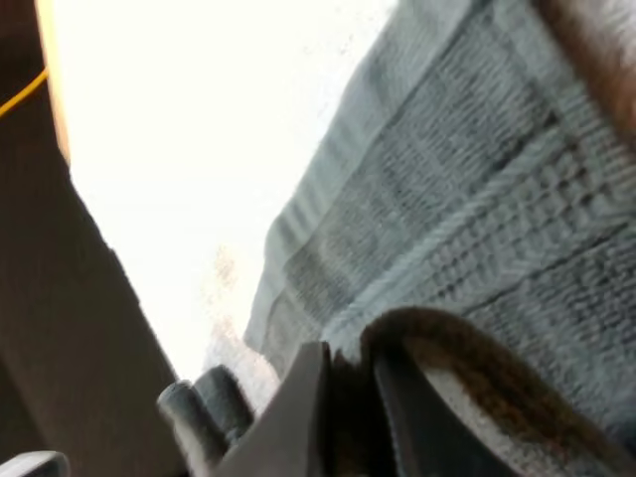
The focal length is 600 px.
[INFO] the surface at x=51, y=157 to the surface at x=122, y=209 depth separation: 17 in
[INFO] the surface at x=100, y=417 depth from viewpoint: 42 in
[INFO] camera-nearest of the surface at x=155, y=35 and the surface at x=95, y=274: the surface at x=155, y=35
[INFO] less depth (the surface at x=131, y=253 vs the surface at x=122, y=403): the surface at x=131, y=253
